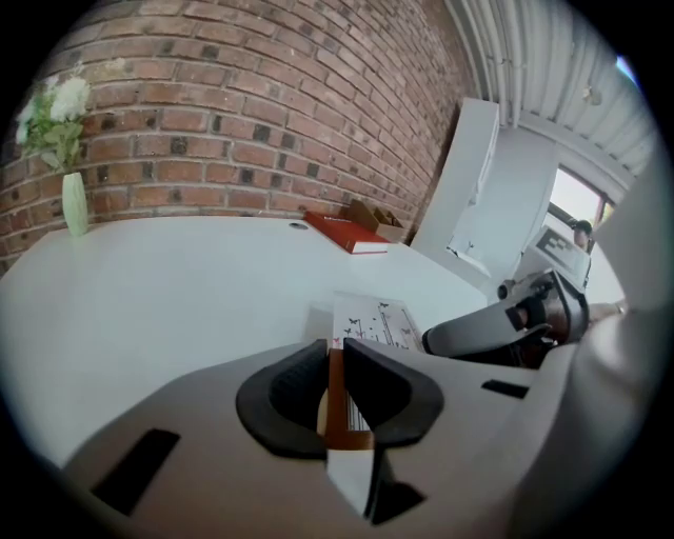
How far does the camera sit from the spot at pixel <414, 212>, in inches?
41.6 in.
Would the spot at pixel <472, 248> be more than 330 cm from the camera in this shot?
No.
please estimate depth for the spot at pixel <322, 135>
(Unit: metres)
0.406 m.
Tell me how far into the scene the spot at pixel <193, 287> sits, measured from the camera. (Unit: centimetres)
15.4 cm.
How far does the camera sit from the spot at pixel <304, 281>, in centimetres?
23.9 cm.
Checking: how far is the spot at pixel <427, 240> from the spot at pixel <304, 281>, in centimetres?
111.7 cm.
